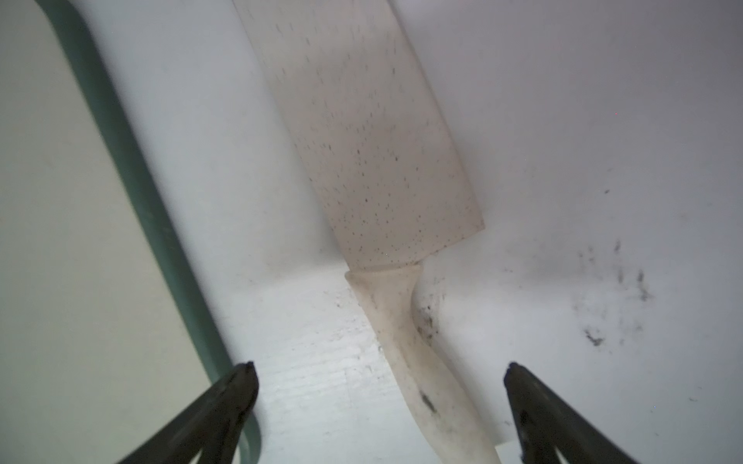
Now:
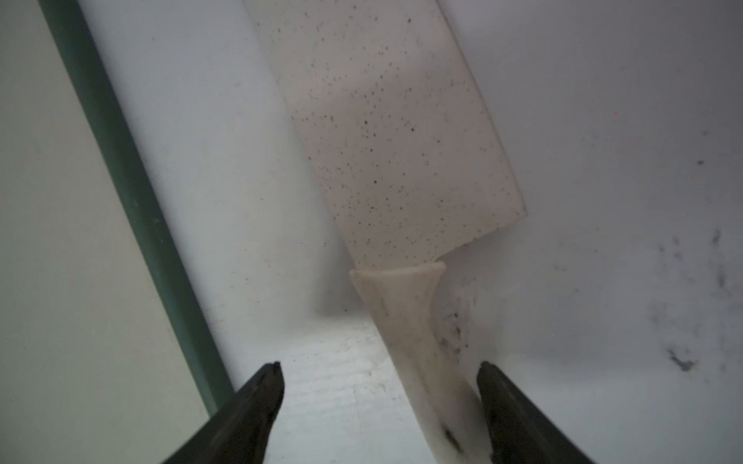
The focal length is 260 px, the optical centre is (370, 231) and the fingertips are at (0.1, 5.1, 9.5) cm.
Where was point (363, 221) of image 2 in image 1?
[356, 232]
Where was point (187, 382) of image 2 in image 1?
[194, 372]
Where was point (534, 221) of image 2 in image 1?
[488, 232]
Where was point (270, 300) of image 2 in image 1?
[272, 297]
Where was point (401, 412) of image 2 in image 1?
[384, 388]
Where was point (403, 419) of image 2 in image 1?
[386, 394]
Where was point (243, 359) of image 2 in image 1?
[248, 349]
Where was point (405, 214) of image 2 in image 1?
[390, 226]
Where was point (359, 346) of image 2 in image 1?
[349, 335]
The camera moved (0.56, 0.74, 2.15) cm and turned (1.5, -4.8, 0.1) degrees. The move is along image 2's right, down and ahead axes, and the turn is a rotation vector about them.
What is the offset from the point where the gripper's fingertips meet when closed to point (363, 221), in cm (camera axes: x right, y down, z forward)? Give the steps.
In image 1: (356, 232)
Lens distortion: small, but non-square pixels can throw off triangulation
Depth by eye ≈ 10.6 cm
Right of the camera = (x − centre x) × depth ÷ focal length = (363 − 370) × 10.6 ÷ 260 = -0.3 cm
Down from the camera = (y − centre y) × depth ÷ focal length = (221 − 231) × 10.6 ÷ 260 = -0.4 cm
Offset = (right, down, depth) − fingertips = (-0.3, -0.4, 10.6) − (0.1, 5.1, 9.5) = (-0.4, -5.5, 1.1) cm
Is that point where the fingertips would close? no
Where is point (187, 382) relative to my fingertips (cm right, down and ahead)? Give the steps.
In image 1: (194, 372)
Lens distortion: small
With the camera's turn undone = (194, 372) rotated by (-1.5, 4.8, -0.1) degrees = (222, 374)
Shift in x = 222 − 187 = 35 px
Pixels from centre = 222 − 370 = -148 px
Depth = (focal length × move right − pixels from centre × move ahead) ÷ shift = (260 × 0.56 − (-148) × 2.15) ÷ 35 = (145.6 − (-318.2)) ÷ 35 = 463.8 ÷ 35 = 13.3 cm
Right of the camera ≈ -9.4 cm
Down from the camera ≈ 7.2 cm
Offset = (right, down, depth) − fingertips = (-9.4, 7.2, 13.3) − (0.1, 5.1, 9.5) = (-9.5, 2.1, 3.8) cm
Is that point where the fingertips would close? no
